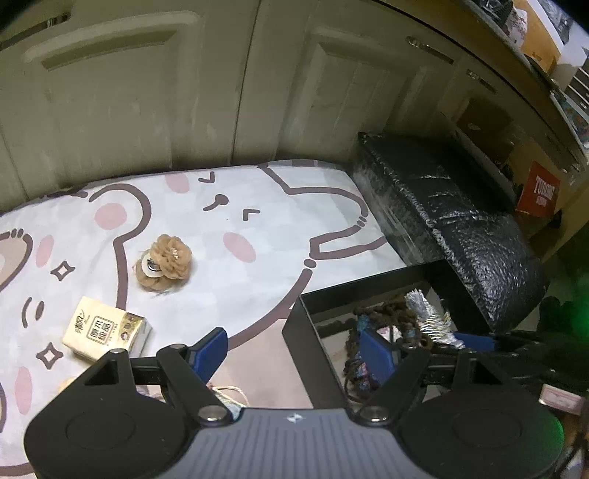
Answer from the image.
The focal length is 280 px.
Operator: distance from camera to the point at 414,287? (Unit: m)
Robot: 0.316 meters
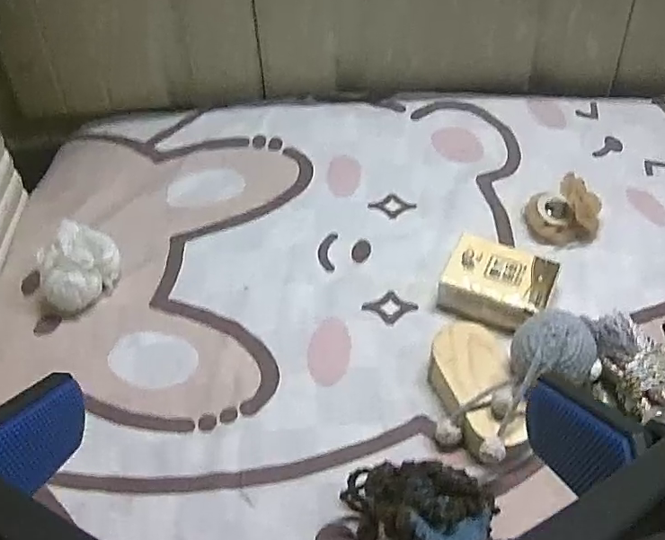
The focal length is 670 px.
Operator: distance from camera to the point at 394,473? (Unit: m)
Robot: 0.322 meters
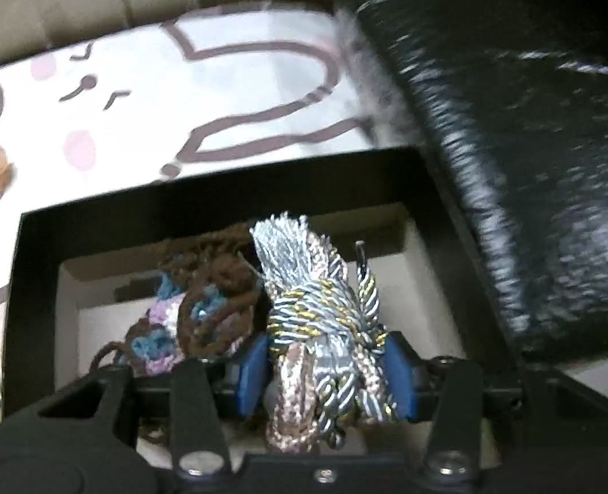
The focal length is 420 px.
Operator: distance from camera to the point at 267,149? (Unit: m)
Robot: 0.273 meters
